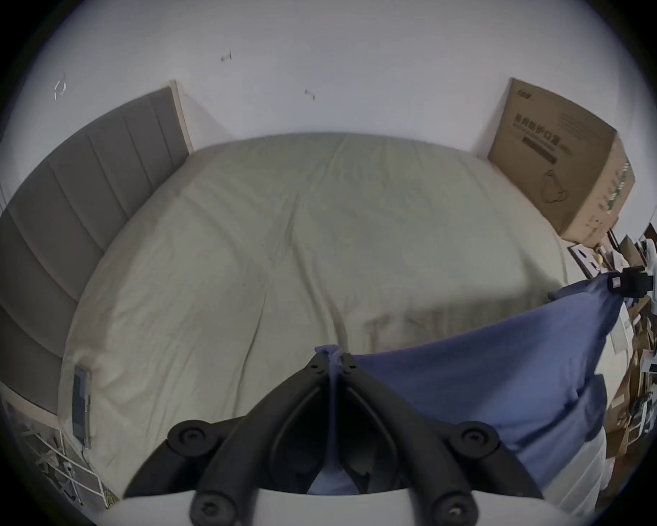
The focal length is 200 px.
In this image, the depth of the point at (216, 171) is roughly 21.1 in.
The camera sees the point at (376, 305) at a depth of 10.4 in.
Relative to the camera, the point at (312, 203) sits at a depth of 15.9 in.
The point at (216, 171) and the point at (249, 183) sit about 7.3 in from each other.
The point at (249, 183) has a depth from the camera of 18.3 in.
In this image, the depth of the point at (355, 210) is roughly 15.3 in.
